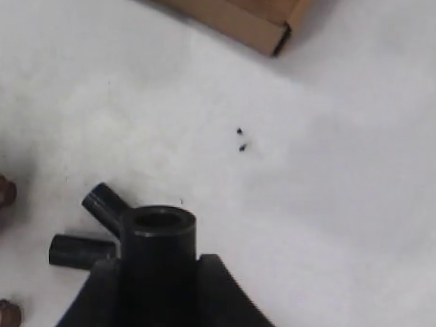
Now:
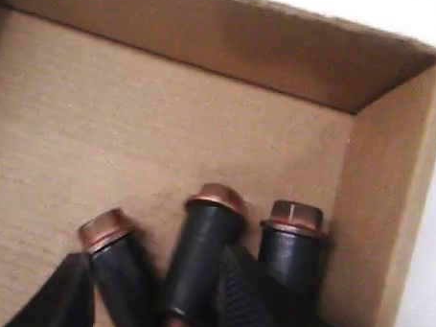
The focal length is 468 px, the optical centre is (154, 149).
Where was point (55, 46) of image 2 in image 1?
out of view
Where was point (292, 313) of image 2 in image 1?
on the gripper
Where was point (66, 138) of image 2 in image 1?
out of view
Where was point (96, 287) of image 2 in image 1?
on the gripper
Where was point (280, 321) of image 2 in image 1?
on the gripper
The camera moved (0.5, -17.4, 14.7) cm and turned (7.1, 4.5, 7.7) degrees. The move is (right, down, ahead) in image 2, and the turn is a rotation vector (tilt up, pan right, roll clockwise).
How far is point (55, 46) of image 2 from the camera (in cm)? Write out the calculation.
Match in image 1: out of view, so can't triangulate
Depth by eye ≈ 16.3 cm
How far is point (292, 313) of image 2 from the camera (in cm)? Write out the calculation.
Match in image 1: it moves with the camera, so can't triangulate
Depth by eye ≈ 8.6 cm
